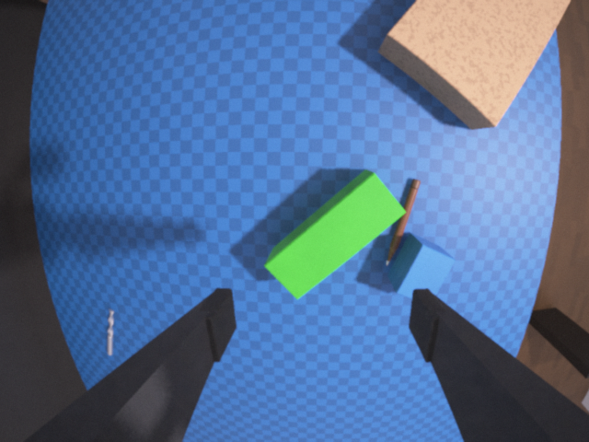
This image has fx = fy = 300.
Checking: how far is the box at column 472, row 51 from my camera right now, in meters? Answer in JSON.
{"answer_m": 0.187}
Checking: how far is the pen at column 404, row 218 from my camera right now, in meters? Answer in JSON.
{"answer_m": 0.263}
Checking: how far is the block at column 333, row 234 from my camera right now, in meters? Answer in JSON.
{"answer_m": 0.230}
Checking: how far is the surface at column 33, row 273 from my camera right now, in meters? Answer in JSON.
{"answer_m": 0.395}
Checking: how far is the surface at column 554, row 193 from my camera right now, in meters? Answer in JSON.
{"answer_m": 0.246}
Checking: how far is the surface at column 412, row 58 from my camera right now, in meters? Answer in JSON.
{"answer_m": 0.204}
